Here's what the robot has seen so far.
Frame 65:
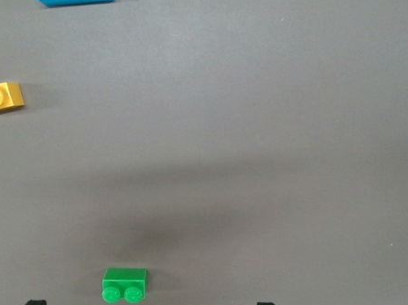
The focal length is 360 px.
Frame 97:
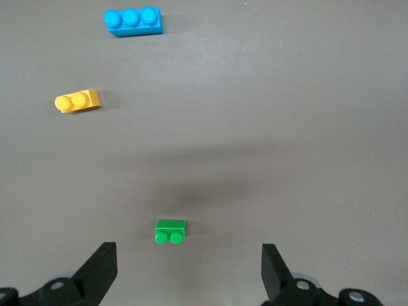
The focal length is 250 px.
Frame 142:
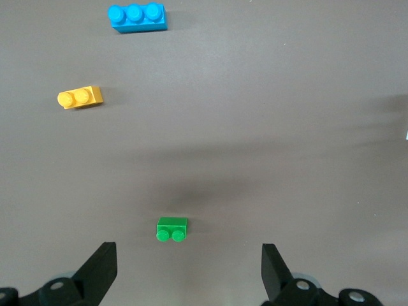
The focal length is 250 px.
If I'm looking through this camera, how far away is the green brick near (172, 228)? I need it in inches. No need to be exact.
21
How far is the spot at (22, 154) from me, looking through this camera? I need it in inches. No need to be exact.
21
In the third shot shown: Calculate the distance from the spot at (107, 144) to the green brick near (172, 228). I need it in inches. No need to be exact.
9
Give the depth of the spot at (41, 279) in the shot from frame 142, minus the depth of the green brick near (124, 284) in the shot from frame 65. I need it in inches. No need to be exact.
4
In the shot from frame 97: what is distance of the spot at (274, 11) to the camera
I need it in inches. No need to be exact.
18
